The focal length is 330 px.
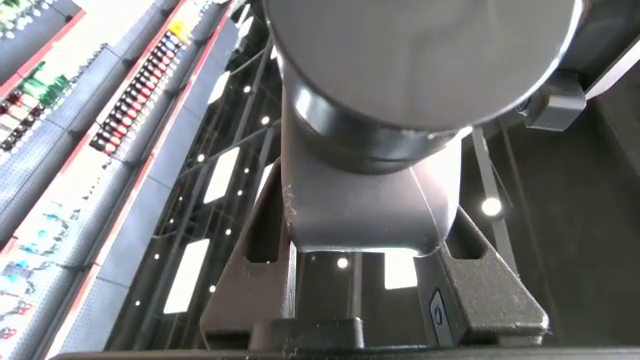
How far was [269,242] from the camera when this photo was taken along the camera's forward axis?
0.297ft

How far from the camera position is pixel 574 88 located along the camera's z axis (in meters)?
0.190

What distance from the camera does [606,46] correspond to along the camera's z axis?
7.14 inches

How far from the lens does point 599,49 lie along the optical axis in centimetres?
18.3

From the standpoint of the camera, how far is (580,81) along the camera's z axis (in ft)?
0.651

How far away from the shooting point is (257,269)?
82 mm

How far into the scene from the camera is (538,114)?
0.194 metres

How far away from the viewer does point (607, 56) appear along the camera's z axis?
0.185 meters

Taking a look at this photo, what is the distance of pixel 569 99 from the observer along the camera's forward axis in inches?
7.34
